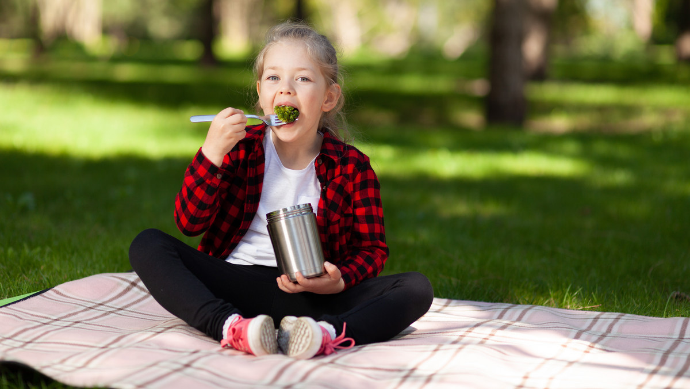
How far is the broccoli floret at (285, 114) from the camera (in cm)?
245.5
